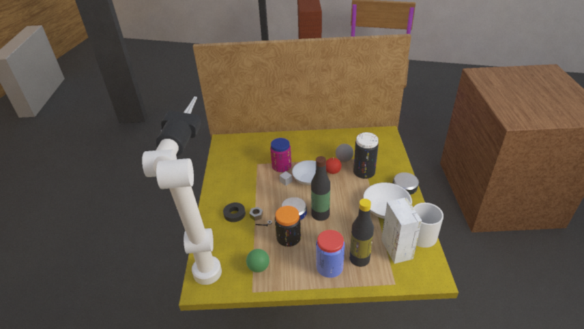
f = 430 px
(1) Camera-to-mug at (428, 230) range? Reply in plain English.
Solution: From the lens, the mug at (428, 230) is about 122 centimeters away.
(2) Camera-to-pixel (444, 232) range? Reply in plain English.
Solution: From the lens, pixel (444, 232) is about 240 centimeters away.
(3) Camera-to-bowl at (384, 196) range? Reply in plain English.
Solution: From the lens, the bowl at (384, 196) is about 143 centimeters away.
